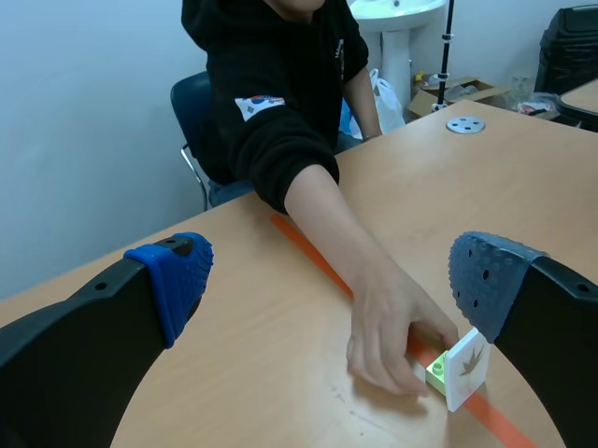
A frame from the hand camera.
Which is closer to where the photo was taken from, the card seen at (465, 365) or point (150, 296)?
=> point (150, 296)
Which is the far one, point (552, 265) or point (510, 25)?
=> point (510, 25)
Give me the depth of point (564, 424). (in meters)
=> 0.084
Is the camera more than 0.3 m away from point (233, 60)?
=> Yes
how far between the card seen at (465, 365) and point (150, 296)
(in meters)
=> 0.286
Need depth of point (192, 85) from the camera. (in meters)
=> 0.820
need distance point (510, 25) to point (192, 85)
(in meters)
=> 2.393
